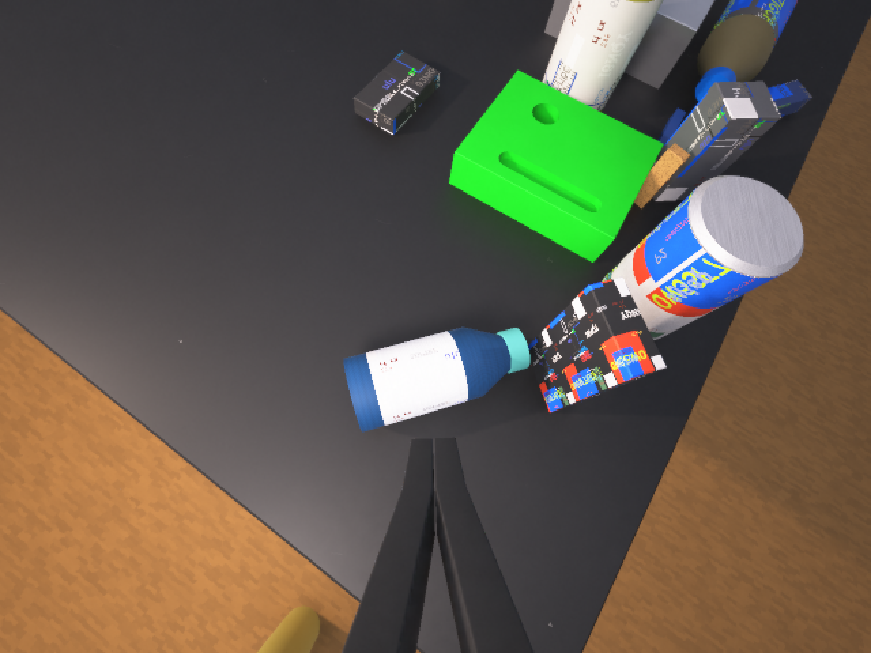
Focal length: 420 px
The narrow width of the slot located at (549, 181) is 1.6 centimeters.
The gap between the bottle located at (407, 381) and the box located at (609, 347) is 1.2 centimeters.
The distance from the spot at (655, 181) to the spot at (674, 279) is 13.9 centimeters.
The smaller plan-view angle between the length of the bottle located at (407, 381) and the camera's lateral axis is 17°.
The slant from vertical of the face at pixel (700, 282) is 0°.
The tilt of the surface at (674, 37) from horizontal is 90°.
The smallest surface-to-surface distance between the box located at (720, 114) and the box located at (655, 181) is 0.7 centimeters.
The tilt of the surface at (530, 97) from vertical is 90°.
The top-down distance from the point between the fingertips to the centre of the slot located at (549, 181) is 23.8 centimeters.
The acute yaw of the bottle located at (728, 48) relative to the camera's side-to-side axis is 57°.
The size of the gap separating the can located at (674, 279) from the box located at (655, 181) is 6.4 centimeters.
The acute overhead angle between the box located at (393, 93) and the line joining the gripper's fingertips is 55°.
